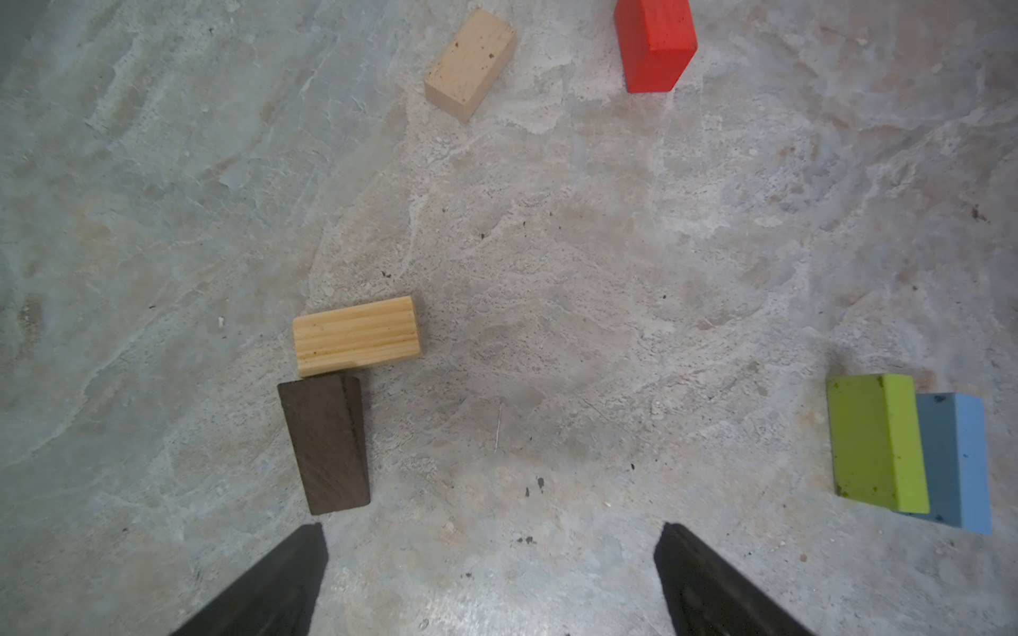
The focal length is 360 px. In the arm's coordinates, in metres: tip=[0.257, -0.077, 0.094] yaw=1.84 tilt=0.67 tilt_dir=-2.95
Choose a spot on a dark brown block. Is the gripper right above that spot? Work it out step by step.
Dark brown block: at (323, 412)
Spot straight below the gripper: (477, 483)
Error right in the picture ~ -0.072 m
Error up in the picture ~ 0.033 m
Picture right, in the arm's axes = (cos(yaw), sin(yaw)) = (cos(1.84), sin(1.84)) = (-0.266, 0.964)
Picture up, in the arm's axes = (-sin(yaw), cos(yaw)) = (-0.964, -0.266)
Move = error right * picture right + error up * picture up = -0.072 * (-0.266, 0.964) + 0.033 * (-0.964, -0.266) = (-0.013, -0.078) m
Goal = tip + move = (0.257, -0.077) + (-0.013, -0.078) = (0.244, -0.155) m
Length of the move = sqrt((-0.013)**2 + (-0.078)**2) = 0.079 m
Lined up (within 0.02 m)? 0.079 >= 0.02, so no
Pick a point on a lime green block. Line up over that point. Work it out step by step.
Lime green block: at (871, 403)
Spot straight below the gripper: (477, 483)
Error right in the picture ~ 0.197 m
Error up in the picture ~ 0.037 m
Picture right, in the arm's axes = (cos(yaw), sin(yaw)) = (cos(1.84), sin(1.84)) = (-0.266, 0.964)
Picture up, in the arm's axes = (-sin(yaw), cos(yaw)) = (-0.964, -0.266)
Move = error right * picture right + error up * picture up = 0.197 * (-0.266, 0.964) + 0.037 * (-0.964, -0.266) = (-0.088, 0.180) m
Goal = tip + move = (0.257, -0.077) + (-0.088, 0.180) = (0.169, 0.103) m
Length of the move = sqrt((-0.088)**2 + 0.180**2) = 0.200 m
Lined up already (within 0.02 m)? 0.200 >= 0.02, so no
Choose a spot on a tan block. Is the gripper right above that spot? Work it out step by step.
Tan block: at (461, 78)
Spot straight below the gripper: (477, 483)
Error right in the picture ~ -0.011 m
Error up in the picture ~ 0.213 m
Picture right, in the arm's axes = (cos(yaw), sin(yaw)) = (cos(1.84), sin(1.84)) = (-0.266, 0.964)
Picture up, in the arm's axes = (-sin(yaw), cos(yaw)) = (-0.964, -0.266)
Move = error right * picture right + error up * picture up = -0.011 * (-0.266, 0.964) + 0.213 * (-0.964, -0.266) = (-0.202, -0.067) m
Goal = tip + move = (0.257, -0.077) + (-0.202, -0.067) = (0.055, -0.144) m
Length of the move = sqrt((-0.202)**2 + (-0.067)**2) = 0.213 m
Lined up (within 0.02 m)? 0.213 >= 0.02, so no
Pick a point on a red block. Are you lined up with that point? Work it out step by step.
Red block: at (655, 29)
Spot straight below the gripper: (477, 483)
Error right in the picture ~ 0.099 m
Error up in the picture ~ 0.232 m
Picture right, in the arm's axes = (cos(yaw), sin(yaw)) = (cos(1.84), sin(1.84)) = (-0.266, 0.964)
Picture up, in the arm's axes = (-sin(yaw), cos(yaw)) = (-0.964, -0.266)
Move = error right * picture right + error up * picture up = 0.099 * (-0.266, 0.964) + 0.232 * (-0.964, -0.266) = (-0.250, 0.034) m
Goal = tip + move = (0.257, -0.077) + (-0.250, 0.034) = (0.007, -0.043) m
Length of the move = sqrt((-0.250)**2 + 0.034**2) = 0.252 m
Lined up (within 0.02 m)? 0.252 >= 0.02, so no
